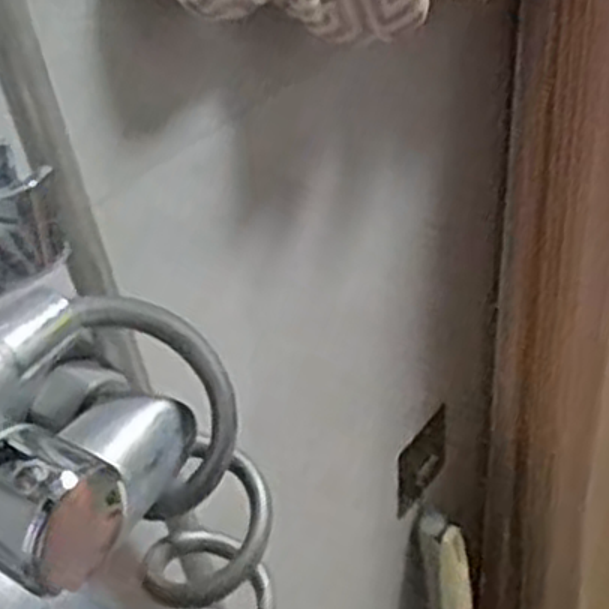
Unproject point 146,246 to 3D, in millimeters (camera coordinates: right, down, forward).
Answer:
(-66, -24, 440)

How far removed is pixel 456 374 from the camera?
2.836 feet

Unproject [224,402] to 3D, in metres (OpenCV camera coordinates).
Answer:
(-0.027, 0.033, 0.358)

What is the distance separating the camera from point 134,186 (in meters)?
0.410

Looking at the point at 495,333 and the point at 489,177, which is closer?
the point at 489,177

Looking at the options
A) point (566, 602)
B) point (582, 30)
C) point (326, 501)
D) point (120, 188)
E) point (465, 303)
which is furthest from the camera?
point (566, 602)

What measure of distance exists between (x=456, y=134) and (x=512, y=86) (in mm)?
52

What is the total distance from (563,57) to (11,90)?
1.438ft

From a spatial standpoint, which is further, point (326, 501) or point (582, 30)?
point (326, 501)

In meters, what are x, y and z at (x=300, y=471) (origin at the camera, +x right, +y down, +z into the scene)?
(-0.003, 0.103, 0.672)

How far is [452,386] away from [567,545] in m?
0.190

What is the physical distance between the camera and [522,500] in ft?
3.040

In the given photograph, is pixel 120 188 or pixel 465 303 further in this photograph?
pixel 465 303

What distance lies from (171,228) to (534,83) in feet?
1.049

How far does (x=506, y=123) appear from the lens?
694 mm

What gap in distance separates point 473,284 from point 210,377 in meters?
0.486

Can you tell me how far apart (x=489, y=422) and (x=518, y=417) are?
24mm

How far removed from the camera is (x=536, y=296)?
825 millimetres

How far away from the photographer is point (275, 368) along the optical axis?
0.568m

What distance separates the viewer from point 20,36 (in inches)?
11.05

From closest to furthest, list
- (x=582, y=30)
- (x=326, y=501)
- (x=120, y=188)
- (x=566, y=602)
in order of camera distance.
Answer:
(x=120, y=188), (x=582, y=30), (x=326, y=501), (x=566, y=602)

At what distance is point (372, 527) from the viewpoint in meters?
0.738

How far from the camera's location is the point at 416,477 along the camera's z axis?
2.473 feet
